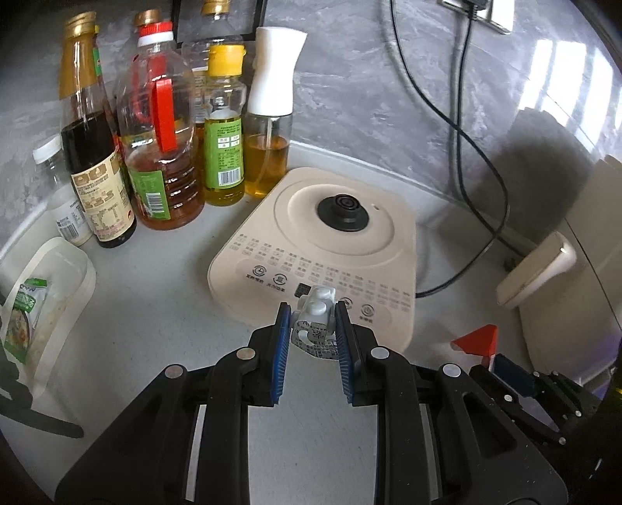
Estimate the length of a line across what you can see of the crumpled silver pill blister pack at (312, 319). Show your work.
Real span ≈ 3.9 cm
Endpoints: (312, 286), (314, 357)
Apparent span = √((314 - 312)² + (357 - 286)²) = 71 px
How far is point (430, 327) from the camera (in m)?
0.203
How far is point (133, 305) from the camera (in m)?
0.166
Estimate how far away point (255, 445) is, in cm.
11.7
